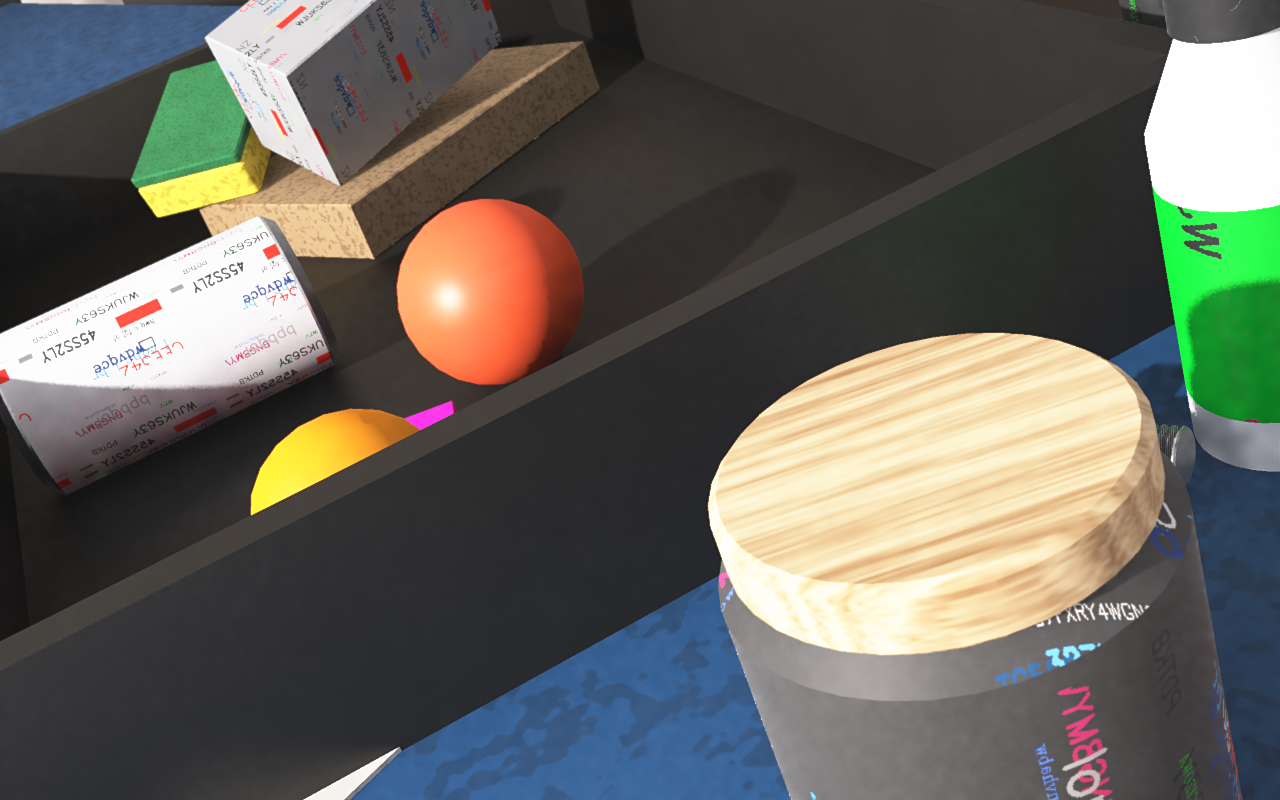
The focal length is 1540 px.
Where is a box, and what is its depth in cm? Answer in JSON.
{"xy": [346, 71], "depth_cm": 70.1}
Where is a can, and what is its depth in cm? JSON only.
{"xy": [161, 355], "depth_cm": 57.2}
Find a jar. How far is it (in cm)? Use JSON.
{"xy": [972, 582], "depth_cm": 23.8}
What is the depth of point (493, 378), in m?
0.54
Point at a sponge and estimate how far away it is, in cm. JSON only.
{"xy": [199, 145], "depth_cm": 75.8}
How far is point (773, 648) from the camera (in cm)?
26.5
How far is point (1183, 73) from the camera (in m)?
0.35
